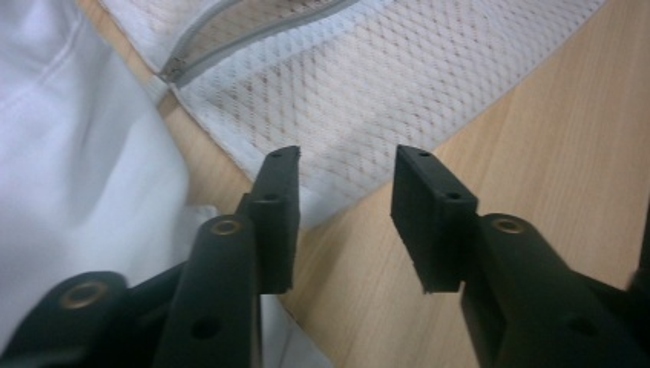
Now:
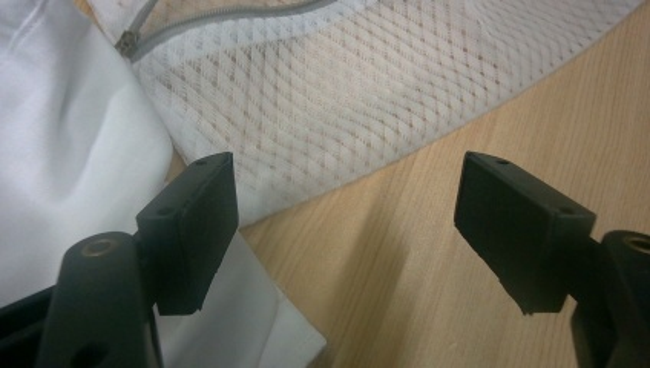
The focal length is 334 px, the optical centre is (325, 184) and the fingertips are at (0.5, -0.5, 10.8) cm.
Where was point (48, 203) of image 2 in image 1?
[64, 230]
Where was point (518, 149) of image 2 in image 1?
[525, 141]
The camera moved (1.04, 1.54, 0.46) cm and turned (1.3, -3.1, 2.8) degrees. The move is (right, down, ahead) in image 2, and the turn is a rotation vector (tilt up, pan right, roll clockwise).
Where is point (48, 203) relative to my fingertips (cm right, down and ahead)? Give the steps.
Same point in image 1: (64, 230)
Lens distortion: small
Without the rotation = (64, 230) rotated by (-1.3, 3.1, -2.8) degrees = (94, 248)
Shift in x = 94 - 48 = 46 px
Pixels from centre = 94 - 325 = -231 px
Depth = (focal length · move right - pixels from centre · move ahead) / shift = (334 · 1.04 - (-231) · 0.46) / 46 = (347.36 - (-106.26)) / 46 = 453.62 / 46 = 9.9 cm
Right of the camera = (x - centre x) · depth / focal length = (48 - 325) · 9.9 / 334 = -8.2 cm
Down from the camera = (y - centre y) · depth / focal length = (203 - 184) · 9.9 / 334 = 0.6 cm
From the fingertips = (right, down, depth) - fingertips = (-8.2, 0.6, 9.9) - (0.5, -0.5, 10.8) = (-8.7, 1.1, -0.9) cm
Between the fingers? no
